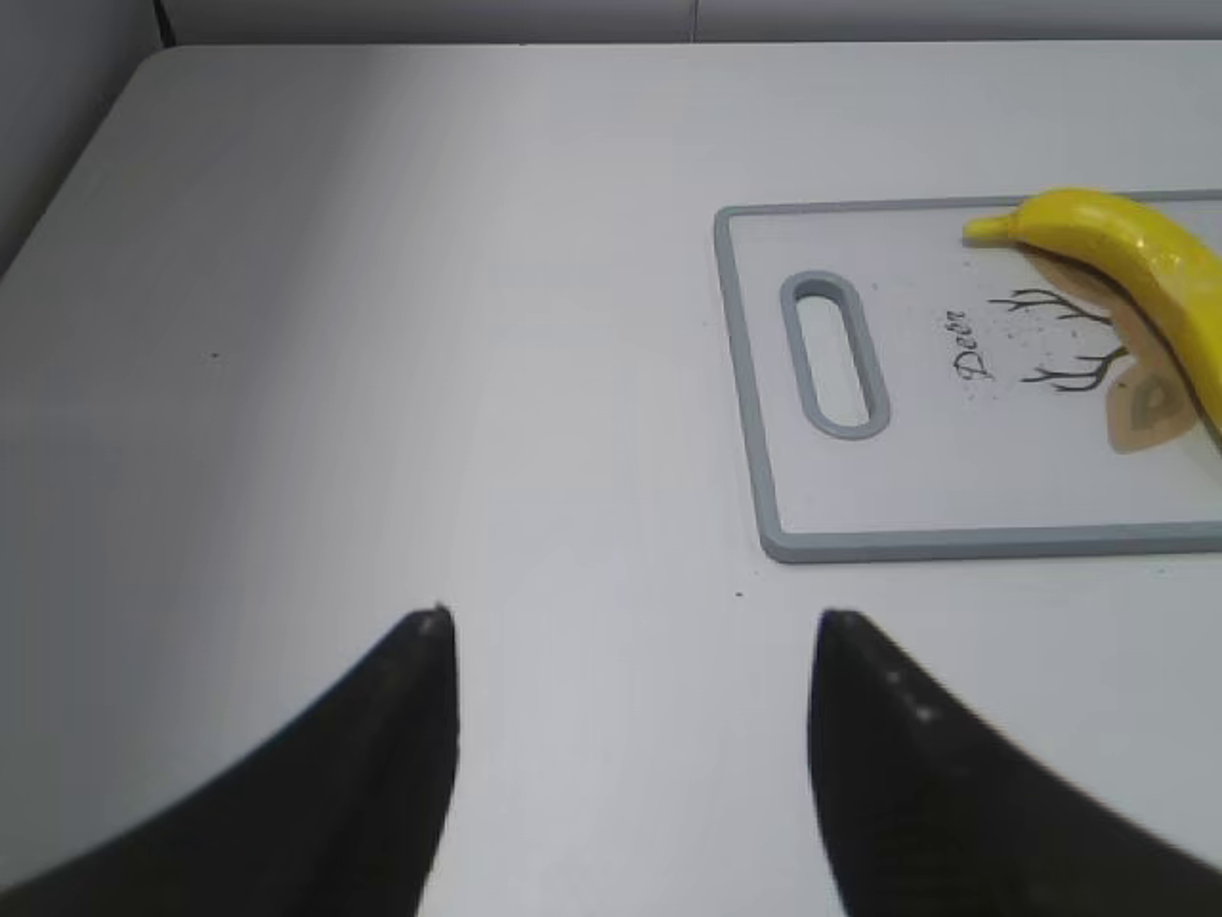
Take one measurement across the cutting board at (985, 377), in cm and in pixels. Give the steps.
True size ~ 20.5 cm
Edge pixels: (738, 386), (1177, 371)
Size in the image = sqrt((1177 - 738)**2 + (386 - 371)**2) = 439 px
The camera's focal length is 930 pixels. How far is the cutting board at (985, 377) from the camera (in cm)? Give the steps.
Depth = focal length * true size / size in the image = 930 * 20.5 / 439 = 43.4 cm
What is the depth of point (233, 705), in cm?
35.5
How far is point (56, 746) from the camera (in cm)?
34.6
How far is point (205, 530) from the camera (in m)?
0.405
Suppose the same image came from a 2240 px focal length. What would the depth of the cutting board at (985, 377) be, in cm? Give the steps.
Depth = focal length * true size / size in the image = 2240 * 20.5 / 439 = 104.6 cm
